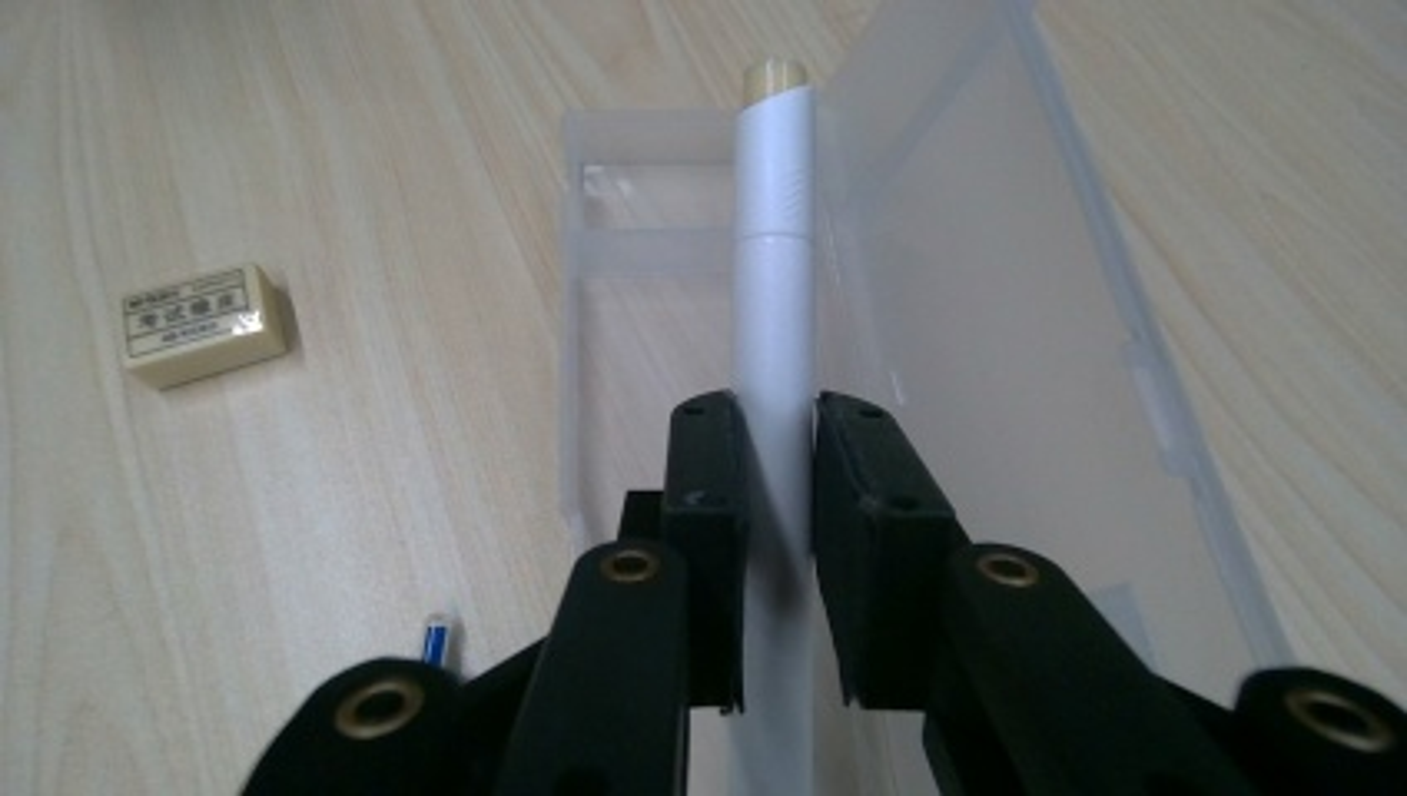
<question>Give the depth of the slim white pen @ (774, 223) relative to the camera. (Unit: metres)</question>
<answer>It's about 0.095 metres away.</answer>
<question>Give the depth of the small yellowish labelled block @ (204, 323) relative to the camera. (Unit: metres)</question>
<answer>It's about 0.172 metres away.</answer>
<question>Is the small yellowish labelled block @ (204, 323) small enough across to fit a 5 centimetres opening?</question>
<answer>Yes.</answer>
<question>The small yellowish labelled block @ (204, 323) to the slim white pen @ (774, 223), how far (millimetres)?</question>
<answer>Around 151 millimetres, point to point.</answer>
